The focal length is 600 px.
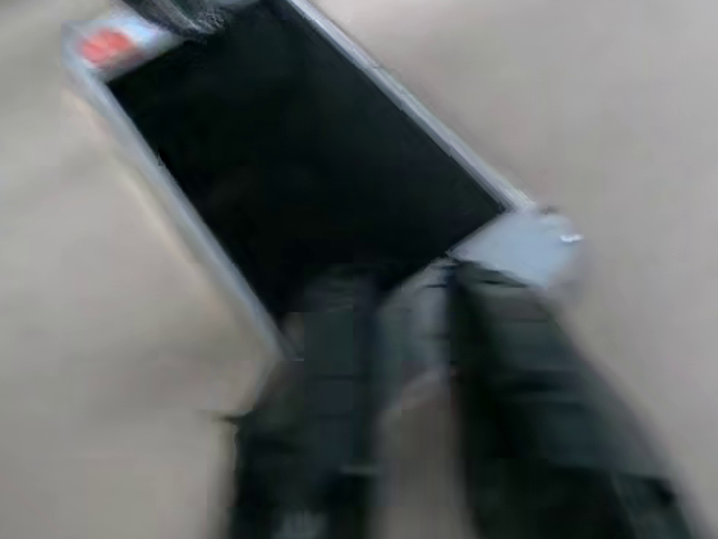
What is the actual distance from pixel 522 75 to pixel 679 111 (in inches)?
1.38

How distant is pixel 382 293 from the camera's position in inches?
4.07

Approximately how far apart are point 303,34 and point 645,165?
8.3 cm

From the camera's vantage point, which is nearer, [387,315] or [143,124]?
[387,315]

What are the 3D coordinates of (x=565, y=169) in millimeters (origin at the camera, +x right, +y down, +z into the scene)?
(43, -21, 125)

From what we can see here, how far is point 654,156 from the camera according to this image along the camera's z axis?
126mm

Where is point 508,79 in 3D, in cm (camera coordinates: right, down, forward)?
(3.5, -4.4, 13.9)

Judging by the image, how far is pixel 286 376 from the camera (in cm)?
7.0

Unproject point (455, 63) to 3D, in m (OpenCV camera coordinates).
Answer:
(0.023, -0.049, 0.142)

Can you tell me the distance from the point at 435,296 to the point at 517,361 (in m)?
0.034

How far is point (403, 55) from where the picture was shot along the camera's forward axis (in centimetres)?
14.4

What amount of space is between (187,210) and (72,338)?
0.109 ft

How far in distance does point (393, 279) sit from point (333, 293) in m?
0.024

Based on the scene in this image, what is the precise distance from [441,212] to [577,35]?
0.218 feet

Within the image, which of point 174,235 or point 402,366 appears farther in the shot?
point 174,235

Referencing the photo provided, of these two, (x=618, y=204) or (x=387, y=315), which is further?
(x=618, y=204)

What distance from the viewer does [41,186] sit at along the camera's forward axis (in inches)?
5.16

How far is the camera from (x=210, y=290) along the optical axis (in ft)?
0.383

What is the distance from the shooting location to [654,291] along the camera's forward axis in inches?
4.38

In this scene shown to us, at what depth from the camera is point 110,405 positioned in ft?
0.349

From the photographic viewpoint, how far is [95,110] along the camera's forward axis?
13.9 cm
